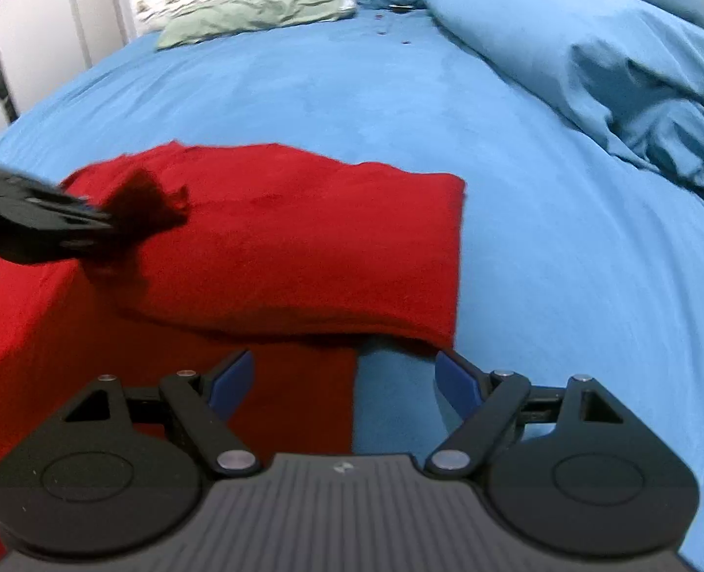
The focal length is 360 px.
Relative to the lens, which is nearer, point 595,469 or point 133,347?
point 595,469

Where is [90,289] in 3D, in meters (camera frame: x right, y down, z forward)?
(-0.152, 0.003, 0.172)

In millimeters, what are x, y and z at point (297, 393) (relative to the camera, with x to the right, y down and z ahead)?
(-22, 43, 141)

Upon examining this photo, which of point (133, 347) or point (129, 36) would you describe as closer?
point (133, 347)

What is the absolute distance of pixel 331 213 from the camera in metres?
0.196

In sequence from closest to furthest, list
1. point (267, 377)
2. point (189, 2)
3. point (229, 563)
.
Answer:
1. point (229, 563)
2. point (267, 377)
3. point (189, 2)

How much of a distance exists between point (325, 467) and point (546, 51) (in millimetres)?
435

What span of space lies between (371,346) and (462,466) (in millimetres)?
96

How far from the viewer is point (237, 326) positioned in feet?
0.515

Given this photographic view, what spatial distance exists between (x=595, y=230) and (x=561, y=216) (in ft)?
0.077

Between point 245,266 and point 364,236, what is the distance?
61mm

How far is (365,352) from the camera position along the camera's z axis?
0.152 metres

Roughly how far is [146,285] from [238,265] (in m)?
0.055

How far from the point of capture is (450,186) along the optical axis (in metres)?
0.198

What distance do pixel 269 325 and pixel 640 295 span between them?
0.188 meters

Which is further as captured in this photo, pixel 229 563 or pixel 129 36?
pixel 129 36

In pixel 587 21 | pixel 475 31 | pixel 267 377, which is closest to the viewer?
pixel 267 377

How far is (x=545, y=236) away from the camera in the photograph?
182 mm

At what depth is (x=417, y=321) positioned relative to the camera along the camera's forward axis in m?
0.148

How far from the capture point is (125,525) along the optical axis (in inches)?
1.51

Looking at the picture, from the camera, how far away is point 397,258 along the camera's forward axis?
17.1 centimetres

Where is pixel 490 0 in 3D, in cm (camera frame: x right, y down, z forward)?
(22.6, -45.7, 41.9)

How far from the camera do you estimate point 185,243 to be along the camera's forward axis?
0.188 meters
